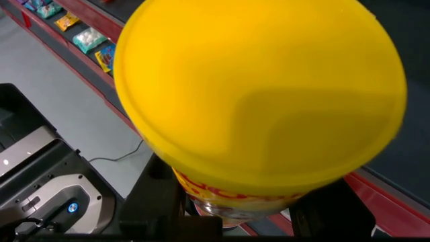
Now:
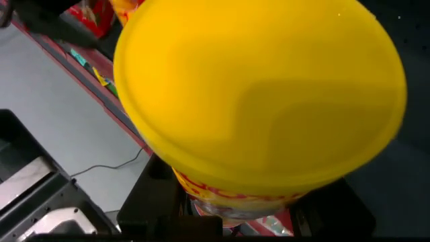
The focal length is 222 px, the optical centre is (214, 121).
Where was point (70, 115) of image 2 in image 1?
[71, 108]
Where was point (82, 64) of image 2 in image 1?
[84, 52]
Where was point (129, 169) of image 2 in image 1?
[129, 161]
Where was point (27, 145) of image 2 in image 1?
[30, 115]
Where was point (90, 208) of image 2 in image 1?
[95, 175]
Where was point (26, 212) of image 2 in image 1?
[29, 178]
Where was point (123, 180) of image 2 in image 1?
[123, 172]
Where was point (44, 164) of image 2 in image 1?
[47, 132]
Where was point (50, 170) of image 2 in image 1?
[53, 138]
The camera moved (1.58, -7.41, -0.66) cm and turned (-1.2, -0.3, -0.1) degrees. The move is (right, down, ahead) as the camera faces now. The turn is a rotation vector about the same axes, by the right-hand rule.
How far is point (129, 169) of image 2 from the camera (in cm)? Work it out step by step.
In image 1: (129, 161)
Lens distortion: small
Without the rotation = (129, 161) rotated by (1.2, 0.3, 0.1) degrees = (131, 156)
Parallax in y = 156 − 169 = -13 px
Pixels from centre = 156 − 121 = 35 px
Depth = (focal length × move down − pixels from centre × move ahead) ÷ parallax = (222 × (-7.41) − 35 × (-0.66)) ÷ (-13) = (-1645.02 − (-23.1)) ÷ (-13) = -1621.92 ÷ (-13) = 124.8 cm
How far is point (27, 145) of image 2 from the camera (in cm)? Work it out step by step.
In image 1: (30, 115)
Lens distortion: small
Without the rotation = (30, 115) rotated by (1.2, 0.3, 0.1) degrees = (32, 110)
Parallax in y = 110 − 145 = -35 px
Pixels from centre = 110 − 121 = -11 px
Depth = (focal length × move down − pixels from centre × move ahead) ÷ parallax = (222 × (-7.41) − (-11) × (-0.66)) ÷ (-35) = (-1645.02 − 7.26) ÷ (-35) = -1652.28 ÷ (-35) = 47.2 cm
